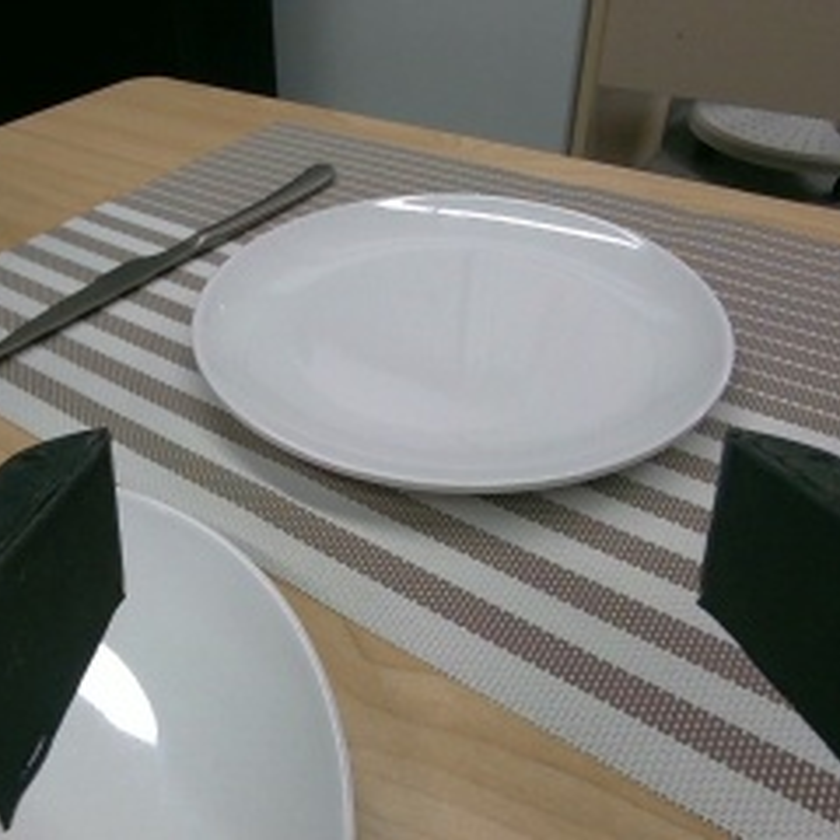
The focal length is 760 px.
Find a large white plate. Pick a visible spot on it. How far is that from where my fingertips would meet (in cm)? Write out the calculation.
Where the fingertips would meet: at (407, 463), depth ~ 11.2 cm
Large white plate: at (460, 341), depth ~ 30.2 cm
Forward = object depth - fingertip depth = 30.2 - 11.2 = 19.0 cm
Right of the fingertips ~ 3.6 cm
Down from the fingertips ~ -3.7 cm
Straight-line distance = sqrt(forward**2 + right**2 + down**2) = sqrt(19.0**2 + 3.6**2 + (-3.7)**2) = 19.7 cm
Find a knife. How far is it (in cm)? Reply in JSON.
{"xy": [141, 271], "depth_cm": 35.2}
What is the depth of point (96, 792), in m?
0.172
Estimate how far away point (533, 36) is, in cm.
138.9
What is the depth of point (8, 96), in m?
1.205
